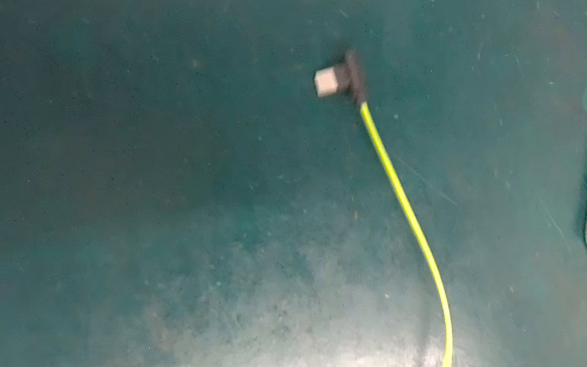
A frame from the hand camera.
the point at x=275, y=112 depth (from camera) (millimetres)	191
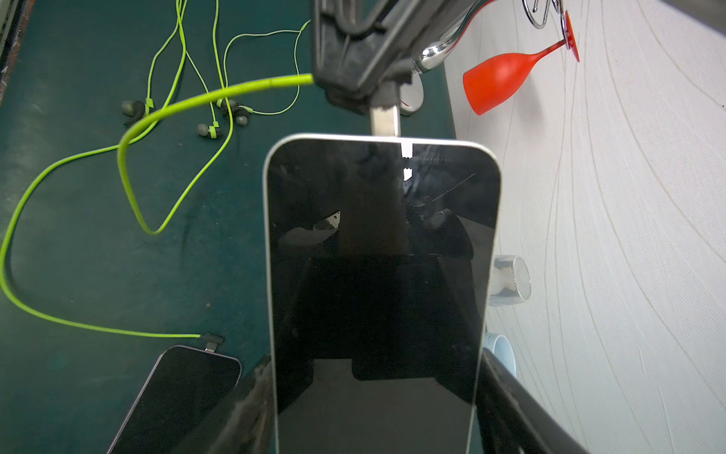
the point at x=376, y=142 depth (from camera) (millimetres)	78
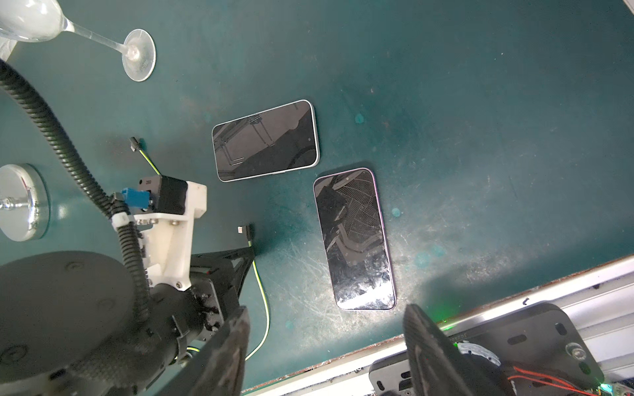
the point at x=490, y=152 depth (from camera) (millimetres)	206
